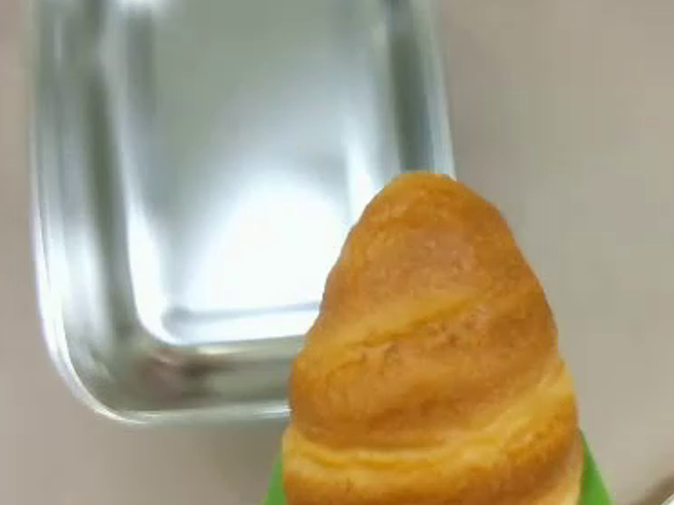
- How far off is the container at (x=241, y=127) from whoever took this picture in mm?
- Around 241 mm.
- In this picture, how far from the camera is the bread at (x=430, y=442) in mm?
- Around 95 mm.
- How far apart, point to point, are the container at (x=241, y=127) and the bread at (x=430, y=442) in mm?
- approx 171 mm
- Depth estimate for pixel (x=526, y=353), please. [mm]
- Pixel (x=526, y=353) sits about 99 mm away.
- How far is pixel (x=323, y=221) to pixel (x=394, y=6) in mm?
- Just about 82 mm.
